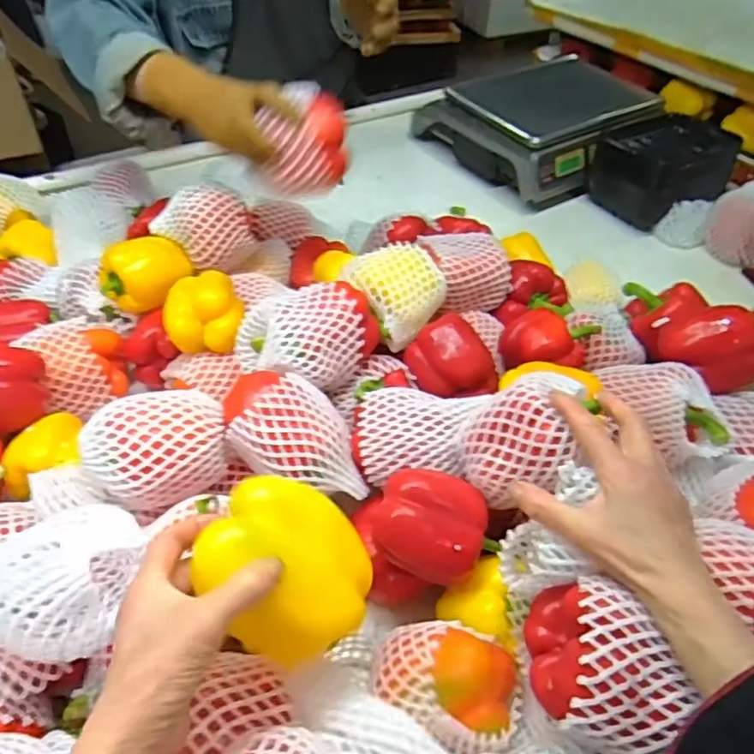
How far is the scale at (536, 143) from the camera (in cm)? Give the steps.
Endpoints: (411, 132), (662, 103)
Real size: about 44.5 cm
Apparent size = sqrt((662 - 411)^2 + (132 - 103)^2) = 253 px
Focal length: about 620 px
Distance = focal length * real size / apparent size = 620 * 44.5 / 253 = 109.1 cm
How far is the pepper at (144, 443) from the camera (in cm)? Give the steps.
Endpoints: (79, 451), (226, 452)
Real size: about 12.0 cm
Apparent size = sqrt((226 - 79)^2 + (452 - 451)^2) = 147 px
Distance = focal length * real size / apparent size = 620 * 12.0 / 147 = 50.6 cm
